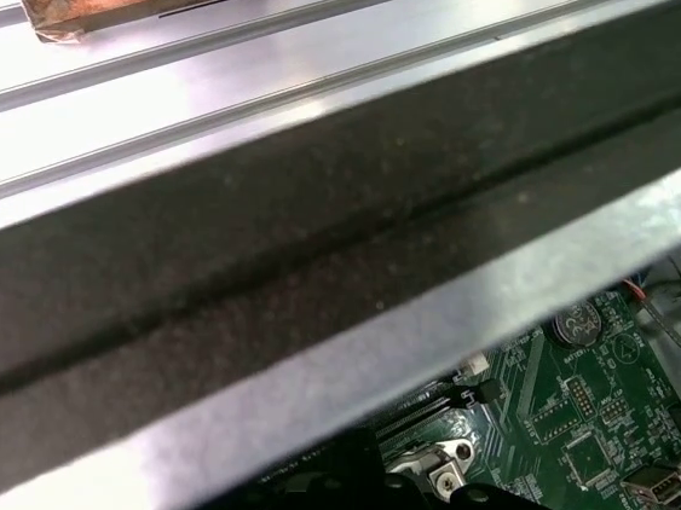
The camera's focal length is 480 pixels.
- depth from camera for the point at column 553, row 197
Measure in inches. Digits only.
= 1.4
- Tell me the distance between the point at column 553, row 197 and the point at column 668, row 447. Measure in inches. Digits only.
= 8.4
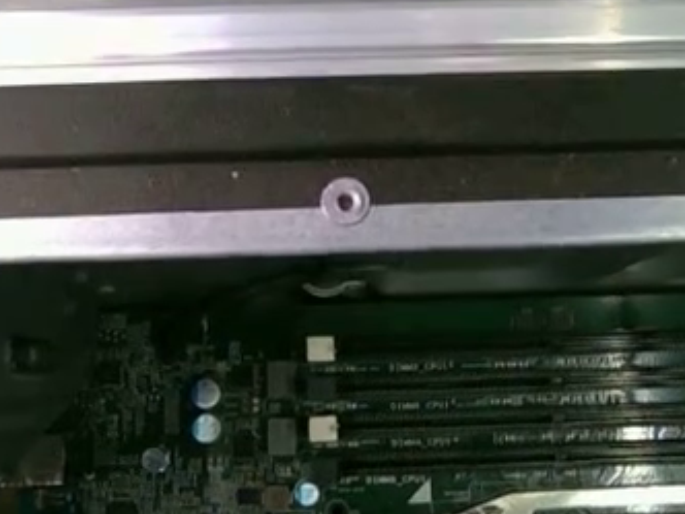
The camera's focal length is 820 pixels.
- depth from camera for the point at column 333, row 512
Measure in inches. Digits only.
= 8.8
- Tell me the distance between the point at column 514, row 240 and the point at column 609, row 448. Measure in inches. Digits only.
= 6.4
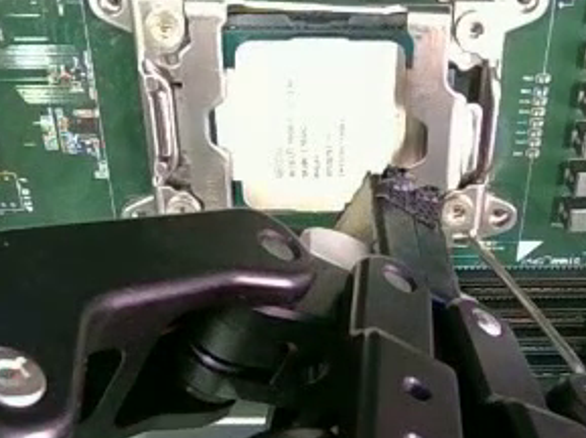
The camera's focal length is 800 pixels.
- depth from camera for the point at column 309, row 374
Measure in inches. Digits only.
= 4.4
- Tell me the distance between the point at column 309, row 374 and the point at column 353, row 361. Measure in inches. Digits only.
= 0.6
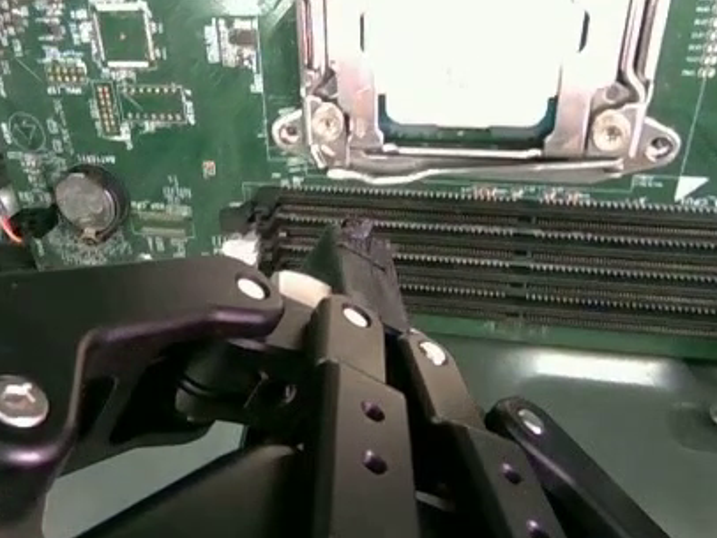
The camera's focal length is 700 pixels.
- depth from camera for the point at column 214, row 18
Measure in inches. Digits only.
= 7.2
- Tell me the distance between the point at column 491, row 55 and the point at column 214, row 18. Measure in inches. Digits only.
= 2.8
